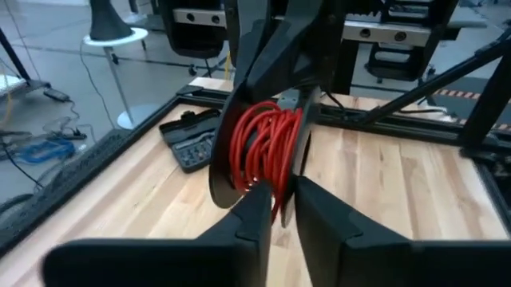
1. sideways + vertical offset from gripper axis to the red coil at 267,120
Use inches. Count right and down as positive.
[-0.2, -1.0]
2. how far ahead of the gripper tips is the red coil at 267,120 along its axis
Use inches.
0.7
